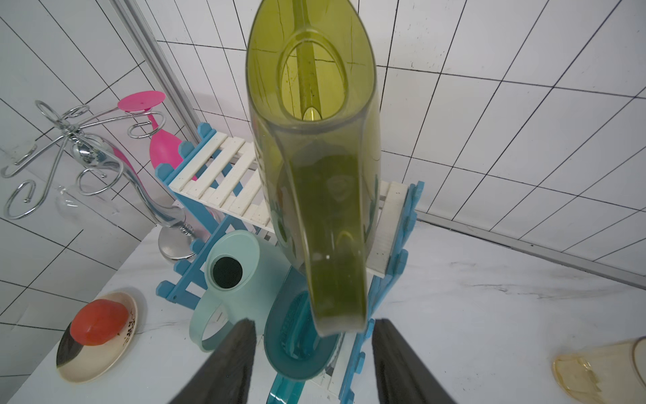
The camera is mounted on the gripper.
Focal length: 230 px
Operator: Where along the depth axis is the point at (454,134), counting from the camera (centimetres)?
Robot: 39.1
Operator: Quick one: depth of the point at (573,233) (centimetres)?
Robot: 43.6
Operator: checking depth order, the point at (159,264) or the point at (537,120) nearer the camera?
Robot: point at (537,120)
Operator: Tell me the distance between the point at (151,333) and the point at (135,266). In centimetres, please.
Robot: 16.9
